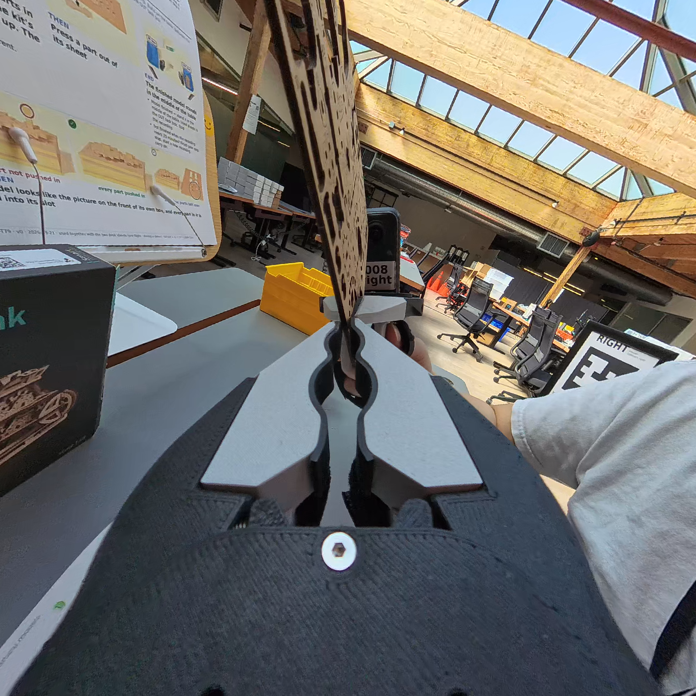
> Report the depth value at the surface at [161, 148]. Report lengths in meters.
Approximately 0.345 m.
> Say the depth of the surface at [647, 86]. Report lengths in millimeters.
Around 4236 mm.
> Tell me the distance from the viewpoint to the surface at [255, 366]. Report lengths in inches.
About 18.7 in from the camera.
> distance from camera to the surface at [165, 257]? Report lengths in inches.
Close to 13.7 in.
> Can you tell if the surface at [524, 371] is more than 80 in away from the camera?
Yep
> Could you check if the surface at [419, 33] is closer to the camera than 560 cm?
Yep
